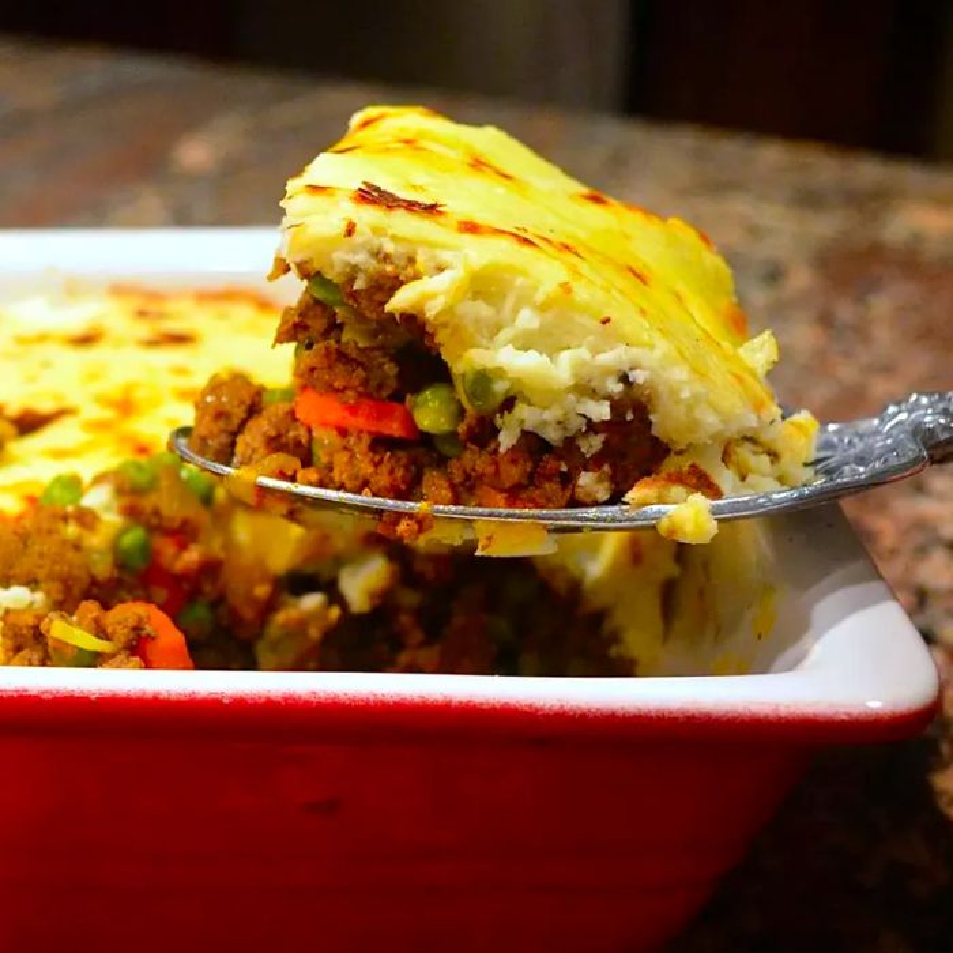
Prompt: How far is the silver serving spatula located at (835,473) from me, looking through this camera? Roughly is fine. Answer in a sentence.
Response: The range from the camera to the silver serving spatula located at (835,473) is 32 cm.

Prompt: Could you tell me how far apart the slice of shepherd's pie located at (504,341) and the silver serving spatula located at (835,473) really are? Roughly is fine. Answer in a sentence.
Response: A string stretched from the slice of shepherd's pie located at (504,341) to the silver serving spatula located at (835,473) would measure 6 cm.

Prompt: Range to the slice of shepherd's pie located at (504,341)? Roughly is fine. Answer in a sentence.
Response: From where the picture was taken, the slice of shepherd's pie located at (504,341) is about 30 cm away.

